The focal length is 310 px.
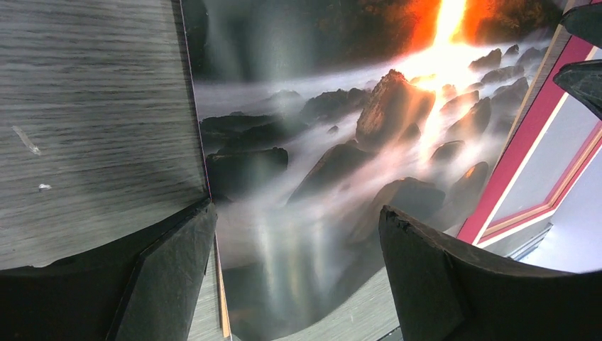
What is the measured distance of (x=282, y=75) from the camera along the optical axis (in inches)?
5.32

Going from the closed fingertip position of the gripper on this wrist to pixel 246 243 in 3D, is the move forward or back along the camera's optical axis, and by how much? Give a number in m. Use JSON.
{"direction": "forward", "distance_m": 0.025}

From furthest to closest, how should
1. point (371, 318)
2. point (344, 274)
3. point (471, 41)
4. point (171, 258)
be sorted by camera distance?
point (371, 318), point (344, 274), point (471, 41), point (171, 258)

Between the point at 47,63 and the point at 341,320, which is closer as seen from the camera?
the point at 47,63

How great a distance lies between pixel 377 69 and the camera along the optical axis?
6.39 inches

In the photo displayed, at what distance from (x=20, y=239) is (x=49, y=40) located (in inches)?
2.88

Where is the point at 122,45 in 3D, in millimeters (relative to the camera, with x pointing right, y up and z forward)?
(-58, 41, 99)

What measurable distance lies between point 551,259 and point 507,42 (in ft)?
2.62

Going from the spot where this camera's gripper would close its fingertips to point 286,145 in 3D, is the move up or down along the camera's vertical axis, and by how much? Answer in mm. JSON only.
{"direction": "up", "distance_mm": 31}

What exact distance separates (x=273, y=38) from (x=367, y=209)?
14.4 centimetres

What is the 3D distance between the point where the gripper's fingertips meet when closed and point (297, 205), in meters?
0.03

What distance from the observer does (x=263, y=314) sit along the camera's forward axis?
22.0 cm

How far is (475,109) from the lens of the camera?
24.0 centimetres

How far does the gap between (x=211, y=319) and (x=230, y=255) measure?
5.7 cm

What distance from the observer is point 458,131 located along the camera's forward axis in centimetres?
24.1

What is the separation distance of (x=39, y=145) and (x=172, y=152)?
42 millimetres

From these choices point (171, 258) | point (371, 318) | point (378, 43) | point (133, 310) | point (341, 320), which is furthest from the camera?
point (371, 318)

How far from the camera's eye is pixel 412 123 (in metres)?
0.20

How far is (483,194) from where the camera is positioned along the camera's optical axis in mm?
349

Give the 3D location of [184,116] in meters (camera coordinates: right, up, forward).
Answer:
(-0.047, 0.022, 0.122)

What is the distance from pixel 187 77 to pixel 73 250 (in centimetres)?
8.5

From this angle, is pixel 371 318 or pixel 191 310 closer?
pixel 191 310

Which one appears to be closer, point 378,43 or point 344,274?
point 378,43

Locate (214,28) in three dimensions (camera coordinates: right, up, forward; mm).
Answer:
(-32, 52, 112)

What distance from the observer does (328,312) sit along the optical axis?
284 millimetres

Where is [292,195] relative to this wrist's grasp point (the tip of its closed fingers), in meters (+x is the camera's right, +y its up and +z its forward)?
(-0.002, 0.004, 0.025)

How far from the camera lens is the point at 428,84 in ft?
0.63
